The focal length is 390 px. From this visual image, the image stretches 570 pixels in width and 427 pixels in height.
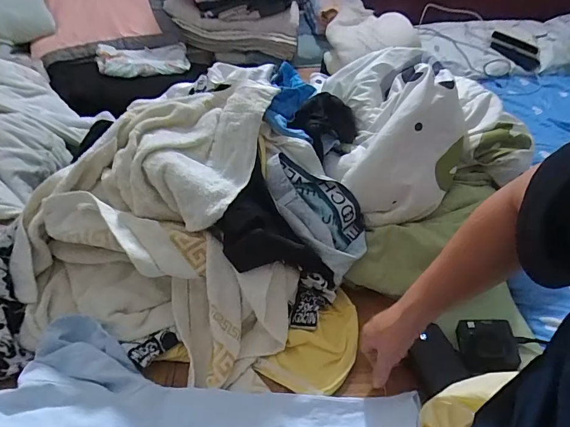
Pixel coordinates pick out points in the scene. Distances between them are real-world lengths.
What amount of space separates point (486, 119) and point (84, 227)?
72.3 centimetres

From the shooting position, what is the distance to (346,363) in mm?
576

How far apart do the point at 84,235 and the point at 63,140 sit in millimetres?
346

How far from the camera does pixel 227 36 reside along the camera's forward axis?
1353mm

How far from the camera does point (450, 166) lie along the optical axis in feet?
2.133

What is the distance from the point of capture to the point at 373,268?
0.631 metres

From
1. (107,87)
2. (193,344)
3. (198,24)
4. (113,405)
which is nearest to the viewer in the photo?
(113,405)

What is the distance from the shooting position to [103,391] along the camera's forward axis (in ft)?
1.802

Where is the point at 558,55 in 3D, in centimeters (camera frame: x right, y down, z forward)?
(101.0, -58.5, 136.1)

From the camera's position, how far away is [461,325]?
60.0 cm

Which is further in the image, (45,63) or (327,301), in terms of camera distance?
(45,63)

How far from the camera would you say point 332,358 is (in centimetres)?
59.3

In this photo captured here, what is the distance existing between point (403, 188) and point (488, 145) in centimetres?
21.1

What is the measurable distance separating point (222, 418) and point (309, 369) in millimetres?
138

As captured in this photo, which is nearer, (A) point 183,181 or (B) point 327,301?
(A) point 183,181

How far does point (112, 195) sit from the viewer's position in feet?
2.085

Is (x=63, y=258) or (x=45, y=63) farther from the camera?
(x=45, y=63)

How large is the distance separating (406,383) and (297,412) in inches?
6.47

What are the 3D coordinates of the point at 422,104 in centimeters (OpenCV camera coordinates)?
(22.3, -17.7, 61.6)

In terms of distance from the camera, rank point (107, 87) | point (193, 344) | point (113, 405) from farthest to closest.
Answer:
point (107, 87) → point (193, 344) → point (113, 405)

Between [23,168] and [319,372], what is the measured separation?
24.85 inches

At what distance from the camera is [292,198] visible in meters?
0.617

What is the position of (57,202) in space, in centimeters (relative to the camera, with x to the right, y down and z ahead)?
(-33.6, -1.7, 61.0)
